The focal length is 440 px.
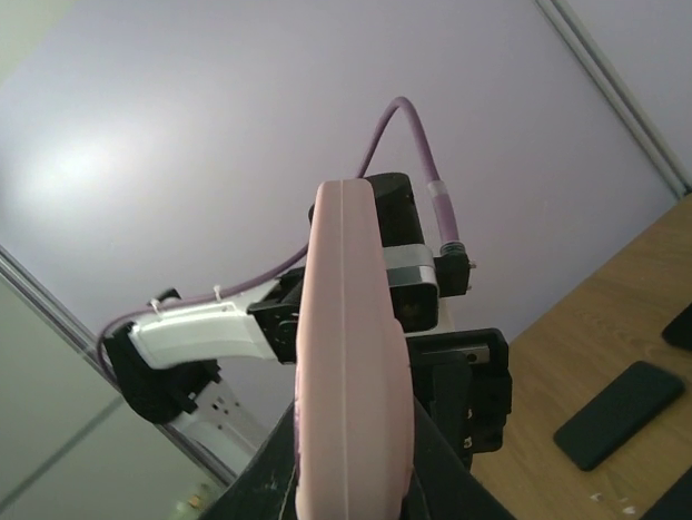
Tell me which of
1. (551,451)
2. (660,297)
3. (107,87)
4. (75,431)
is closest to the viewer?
(551,451)

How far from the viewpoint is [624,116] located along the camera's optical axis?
0.759 meters

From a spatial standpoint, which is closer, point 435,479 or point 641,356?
point 435,479

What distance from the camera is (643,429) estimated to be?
0.460 metres

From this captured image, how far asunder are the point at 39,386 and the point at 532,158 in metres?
1.053

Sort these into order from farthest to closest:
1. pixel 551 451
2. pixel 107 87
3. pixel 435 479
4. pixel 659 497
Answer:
pixel 107 87 → pixel 551 451 → pixel 659 497 → pixel 435 479

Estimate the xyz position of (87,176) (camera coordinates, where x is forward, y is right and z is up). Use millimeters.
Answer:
(764, -455, 147)

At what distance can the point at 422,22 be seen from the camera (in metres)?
0.736

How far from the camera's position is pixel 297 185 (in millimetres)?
777

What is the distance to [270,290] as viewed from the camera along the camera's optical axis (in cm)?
37.1

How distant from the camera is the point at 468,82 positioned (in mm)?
755

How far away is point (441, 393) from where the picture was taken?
0.207 meters

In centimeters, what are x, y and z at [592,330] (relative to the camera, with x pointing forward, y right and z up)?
(64.4, 36.9, -10.5)

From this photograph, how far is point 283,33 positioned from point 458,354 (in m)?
0.686

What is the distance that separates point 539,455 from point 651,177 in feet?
1.876

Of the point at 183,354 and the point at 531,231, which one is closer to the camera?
the point at 183,354

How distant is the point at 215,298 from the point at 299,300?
0.121 m

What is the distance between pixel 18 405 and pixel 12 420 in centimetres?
3.3

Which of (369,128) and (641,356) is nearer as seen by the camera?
(641,356)

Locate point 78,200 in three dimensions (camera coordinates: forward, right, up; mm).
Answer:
(771, -475, 105)

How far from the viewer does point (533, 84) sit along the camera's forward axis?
2.488ft

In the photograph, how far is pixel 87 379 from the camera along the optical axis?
2.868ft

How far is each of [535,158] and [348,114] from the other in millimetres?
346
